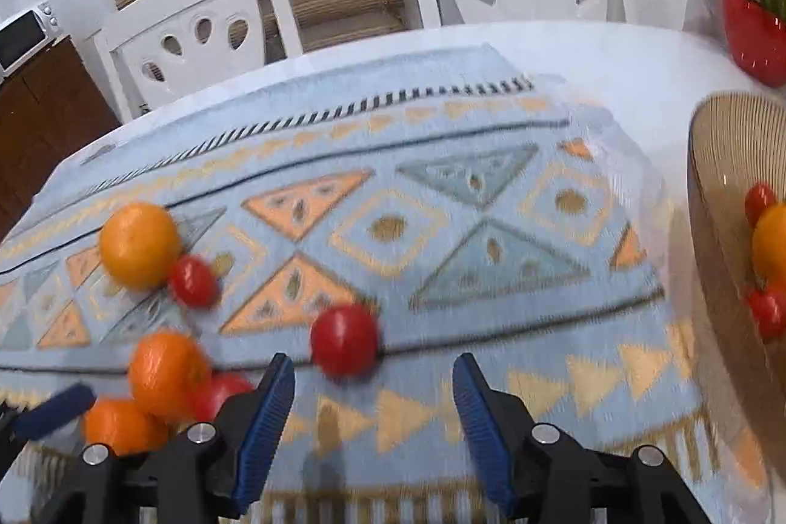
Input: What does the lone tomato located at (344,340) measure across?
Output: 30 millimeters
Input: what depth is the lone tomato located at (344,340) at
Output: 145 millimeters
